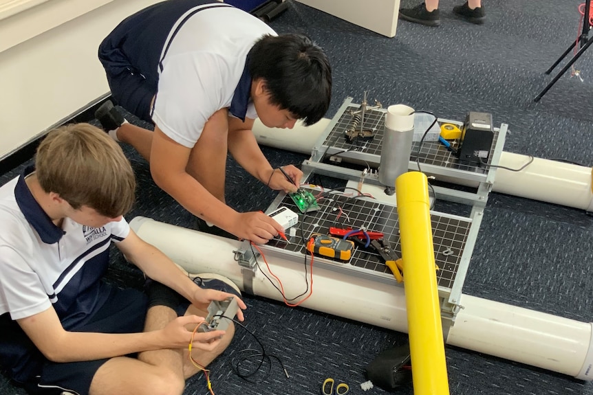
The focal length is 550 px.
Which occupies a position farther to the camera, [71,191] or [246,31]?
[246,31]

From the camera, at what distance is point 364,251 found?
1.50m

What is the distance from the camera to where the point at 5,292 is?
3.56ft

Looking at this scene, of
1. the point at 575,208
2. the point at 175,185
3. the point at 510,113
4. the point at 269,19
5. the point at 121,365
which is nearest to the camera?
the point at 121,365

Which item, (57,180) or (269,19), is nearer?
(57,180)

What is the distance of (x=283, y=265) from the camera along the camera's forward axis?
1522mm

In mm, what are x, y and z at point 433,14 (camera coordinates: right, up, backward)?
(822, 1101, -3303)

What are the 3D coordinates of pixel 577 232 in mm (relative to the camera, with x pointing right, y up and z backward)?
(942, -118, -1839)

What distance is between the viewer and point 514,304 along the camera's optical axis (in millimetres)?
1573

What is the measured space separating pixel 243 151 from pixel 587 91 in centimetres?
184

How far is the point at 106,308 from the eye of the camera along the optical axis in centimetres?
137

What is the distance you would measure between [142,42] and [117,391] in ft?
3.18

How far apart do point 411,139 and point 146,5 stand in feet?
4.99

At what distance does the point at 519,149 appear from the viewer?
224 cm

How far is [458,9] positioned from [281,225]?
252 cm

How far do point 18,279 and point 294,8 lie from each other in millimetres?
2746

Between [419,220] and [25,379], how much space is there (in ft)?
3.27

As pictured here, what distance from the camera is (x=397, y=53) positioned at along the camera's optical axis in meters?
2.97

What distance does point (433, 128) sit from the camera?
6.40 feet

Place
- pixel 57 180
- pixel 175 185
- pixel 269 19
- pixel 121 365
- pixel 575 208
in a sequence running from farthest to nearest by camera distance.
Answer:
pixel 269 19 → pixel 575 208 → pixel 175 185 → pixel 121 365 → pixel 57 180

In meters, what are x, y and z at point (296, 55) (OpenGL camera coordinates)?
(0.00, 0.33, -1.28)

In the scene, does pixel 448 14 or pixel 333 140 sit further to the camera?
pixel 448 14

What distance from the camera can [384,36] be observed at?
3143mm
